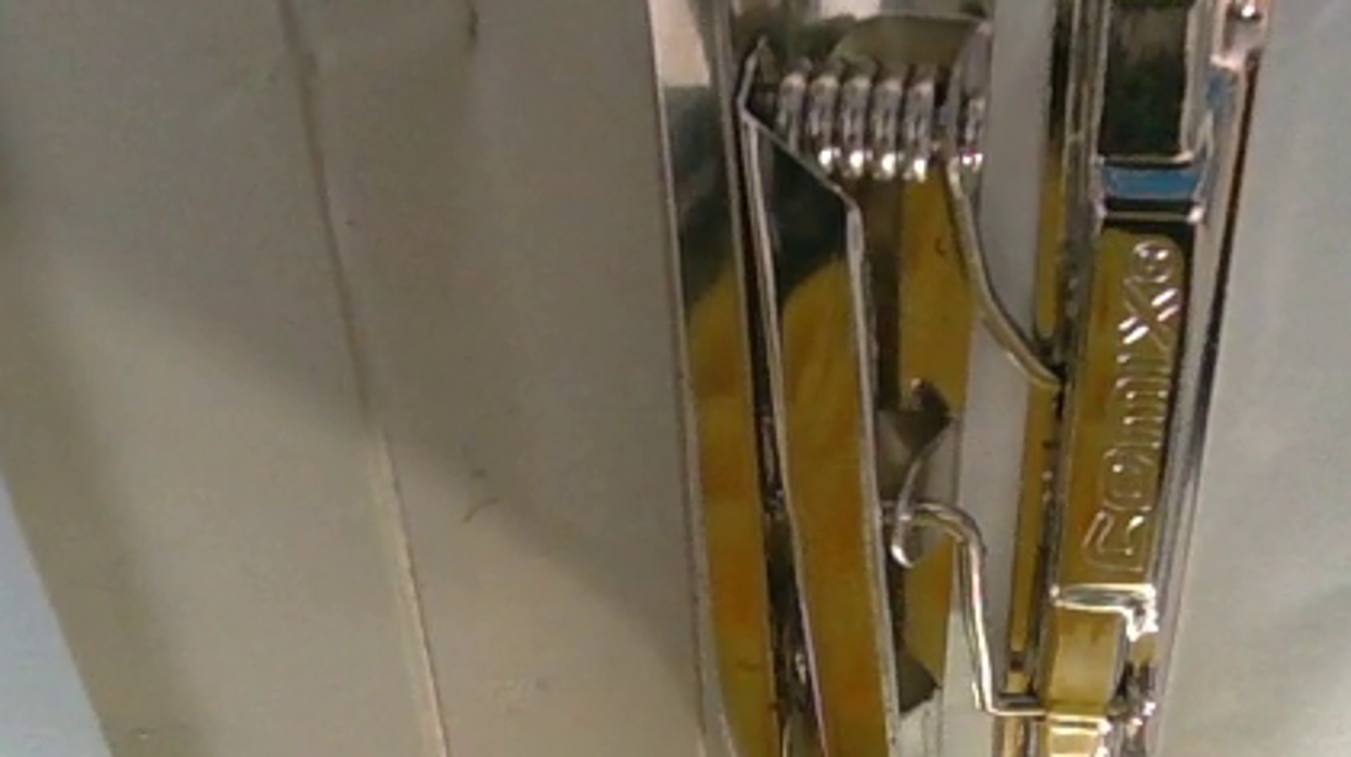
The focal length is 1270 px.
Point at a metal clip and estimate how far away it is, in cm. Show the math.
Position in the image: (842, 296)
Edge pixels: (679, 228), (1220, 301)
Span in pixels = √((1220 − 679)² + (301 − 228)²) = 546 px
Actual span ≈ 3.3 cm
Depth = focal length × actual span / span in pixels = 1270 × 3.3 / 546 = 7.7 cm
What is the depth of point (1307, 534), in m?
0.085
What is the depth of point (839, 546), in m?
0.081
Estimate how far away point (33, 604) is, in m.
0.089
